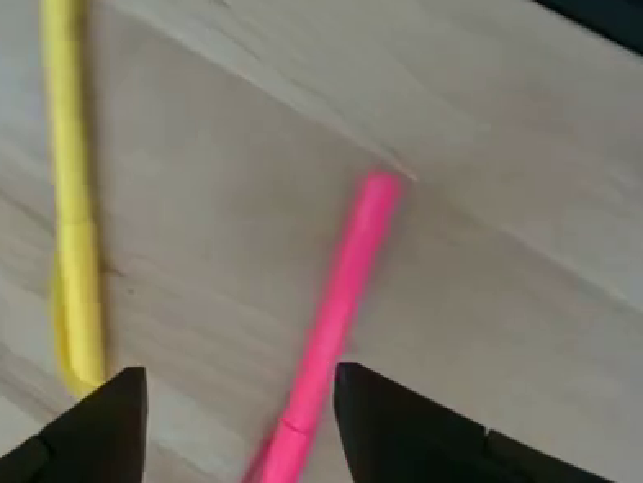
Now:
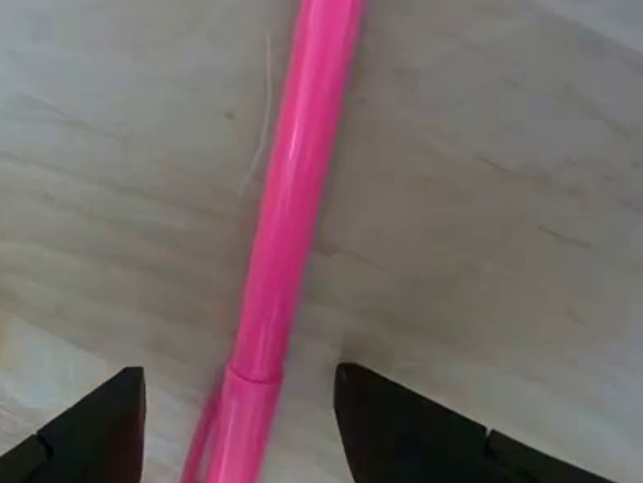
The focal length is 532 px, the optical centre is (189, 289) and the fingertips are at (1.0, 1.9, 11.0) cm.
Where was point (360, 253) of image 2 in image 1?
[377, 354]
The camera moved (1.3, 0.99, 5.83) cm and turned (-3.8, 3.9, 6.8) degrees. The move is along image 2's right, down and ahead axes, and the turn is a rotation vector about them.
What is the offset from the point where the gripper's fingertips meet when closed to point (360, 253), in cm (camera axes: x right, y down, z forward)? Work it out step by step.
In image 1: (377, 354)
Lens distortion: small
With the camera's turn undone = (377, 354) rotated by (3.8, -3.9, -6.8) degrees = (341, 298)
Shift in y = 298 − 253 = 45 px
Pixels from centre = 298 − 289 = 9 px
Depth = (focal length × move down − pixels from centre × move ahead) / shift = (532 × 0.99 − 9 × 5.83) / 45 = (526.68 − 52.47) / 45 = 474.21 / 45 = 10.5 cm
Right of the camera = (x − centre x) × depth / focal length = (360 − 189) × 10.5 / 532 = 3.4 cm
Down from the camera = (y − centre y) × depth / focal length = (253 − 289) × 10.5 / 532 = -0.7 cm
Offset = (right, down, depth) − fingertips = (3.4, -0.7, 10.5) − (1.0, 1.9, 11.0) = (2.4, -2.6, -0.5) cm
Between the fingers? no
